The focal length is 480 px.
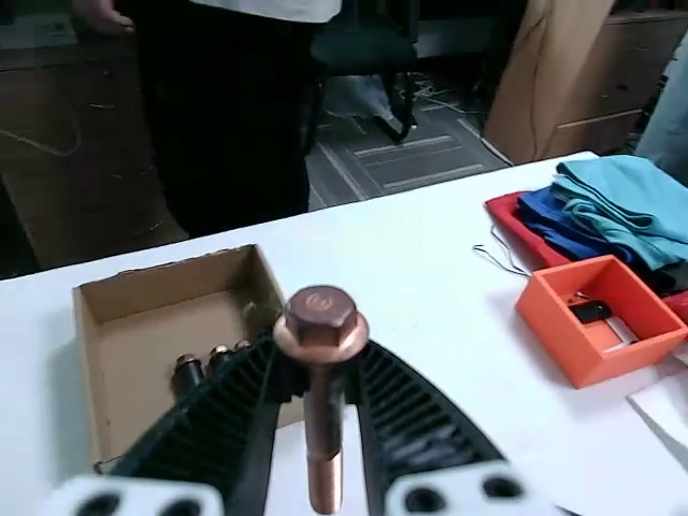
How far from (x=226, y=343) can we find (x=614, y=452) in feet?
1.100

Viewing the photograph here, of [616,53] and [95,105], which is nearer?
[95,105]

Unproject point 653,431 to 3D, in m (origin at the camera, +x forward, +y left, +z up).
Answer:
(0.412, -0.261, -0.147)

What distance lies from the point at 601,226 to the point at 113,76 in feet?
3.374

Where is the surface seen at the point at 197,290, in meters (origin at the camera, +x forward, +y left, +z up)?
(0.453, 0.138, -0.031)

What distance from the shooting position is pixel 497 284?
517 millimetres

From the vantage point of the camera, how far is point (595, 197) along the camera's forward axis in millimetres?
535

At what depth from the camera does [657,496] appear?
0.371m

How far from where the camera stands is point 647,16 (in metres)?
1.648

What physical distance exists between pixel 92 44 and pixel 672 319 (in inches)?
45.74

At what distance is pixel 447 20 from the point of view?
2.344 meters

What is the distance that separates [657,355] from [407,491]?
0.470 metres

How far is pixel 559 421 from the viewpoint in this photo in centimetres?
41.0

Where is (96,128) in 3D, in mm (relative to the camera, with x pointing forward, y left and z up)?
(1129, 576, 299)

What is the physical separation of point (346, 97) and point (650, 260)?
6.034 feet

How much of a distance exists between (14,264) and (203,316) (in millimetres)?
1206

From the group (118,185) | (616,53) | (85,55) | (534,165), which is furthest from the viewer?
(616,53)

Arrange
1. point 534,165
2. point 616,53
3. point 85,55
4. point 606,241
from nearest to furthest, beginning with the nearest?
point 606,241 < point 534,165 < point 85,55 < point 616,53

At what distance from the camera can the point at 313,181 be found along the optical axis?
176.0cm

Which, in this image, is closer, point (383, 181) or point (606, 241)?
point (606, 241)

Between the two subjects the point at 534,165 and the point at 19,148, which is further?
the point at 19,148

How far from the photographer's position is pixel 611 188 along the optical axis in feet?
1.815

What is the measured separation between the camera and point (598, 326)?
0.486 metres
